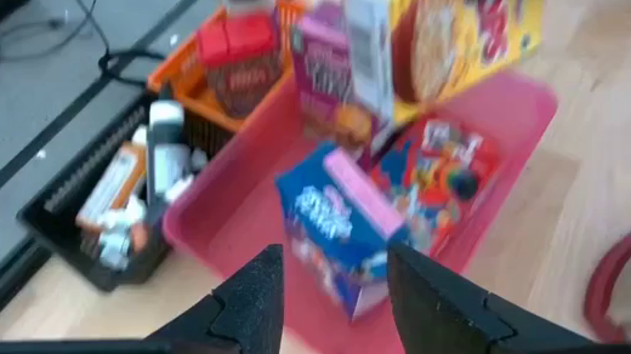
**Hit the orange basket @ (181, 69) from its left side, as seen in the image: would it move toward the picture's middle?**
yes

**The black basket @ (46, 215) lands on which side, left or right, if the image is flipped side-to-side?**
right

